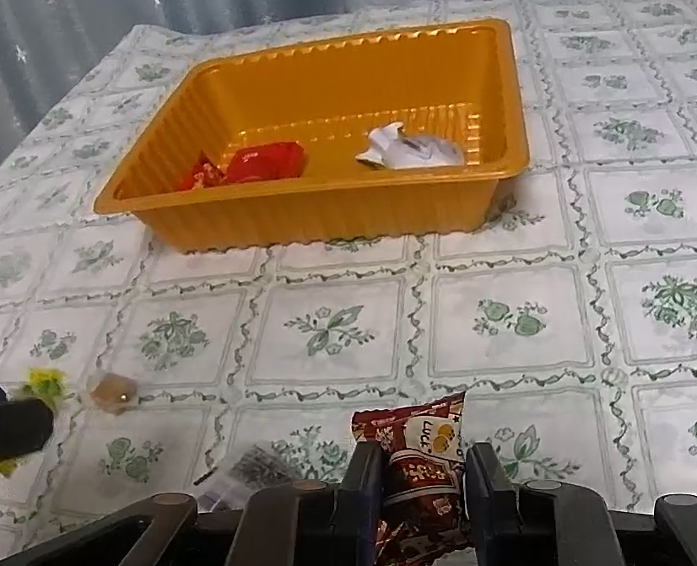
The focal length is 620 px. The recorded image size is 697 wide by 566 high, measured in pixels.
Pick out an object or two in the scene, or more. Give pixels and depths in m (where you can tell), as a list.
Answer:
- dark red-brown snack packet (421,475): 0.134 m
- dark flat packet (256,471)

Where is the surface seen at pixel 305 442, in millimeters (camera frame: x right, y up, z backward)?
(-22, -78, -305)

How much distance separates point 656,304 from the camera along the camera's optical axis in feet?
1.026

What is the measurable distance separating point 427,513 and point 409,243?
0.901 ft

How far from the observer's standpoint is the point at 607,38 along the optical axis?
55.4 cm

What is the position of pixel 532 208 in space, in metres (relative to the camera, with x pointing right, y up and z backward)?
(0.116, 0.048, -0.389)

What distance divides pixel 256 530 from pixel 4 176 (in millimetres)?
677

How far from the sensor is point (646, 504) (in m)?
0.233

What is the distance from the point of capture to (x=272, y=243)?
420mm

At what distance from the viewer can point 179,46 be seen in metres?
0.782

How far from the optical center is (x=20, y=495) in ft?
1.041

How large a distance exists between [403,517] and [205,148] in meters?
0.428

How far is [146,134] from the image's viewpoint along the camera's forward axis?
452 mm

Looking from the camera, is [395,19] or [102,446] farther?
[395,19]

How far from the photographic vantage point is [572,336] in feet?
1.024

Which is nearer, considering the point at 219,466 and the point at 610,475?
the point at 610,475

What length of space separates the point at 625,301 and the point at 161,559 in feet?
0.992

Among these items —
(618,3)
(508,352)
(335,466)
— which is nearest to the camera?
(335,466)
